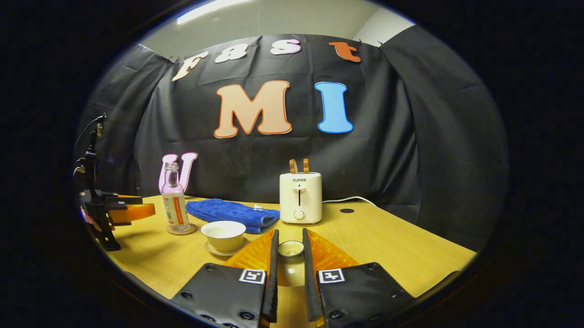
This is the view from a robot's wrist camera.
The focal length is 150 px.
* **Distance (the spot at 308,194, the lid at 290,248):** 31.6cm
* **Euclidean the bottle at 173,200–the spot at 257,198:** 48.6cm
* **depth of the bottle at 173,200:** 27.6cm
